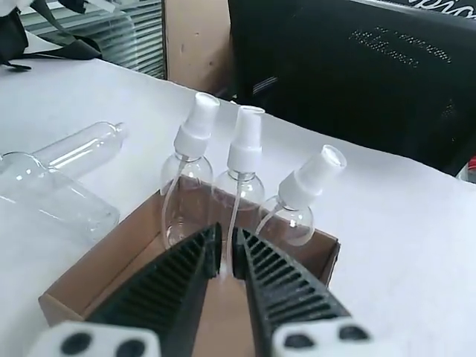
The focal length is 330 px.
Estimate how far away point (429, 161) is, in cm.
58.6
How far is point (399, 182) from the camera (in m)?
0.424
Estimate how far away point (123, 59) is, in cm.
108.7
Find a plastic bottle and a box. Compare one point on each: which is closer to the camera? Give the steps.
Plastic bottle: pixel (240, 181), depth ≈ 24.0 cm
Box: pixel (132, 245), depth ≈ 27.7 cm
Compare the depths: 24.0 < 27.7
Closer to the camera: plastic bottle
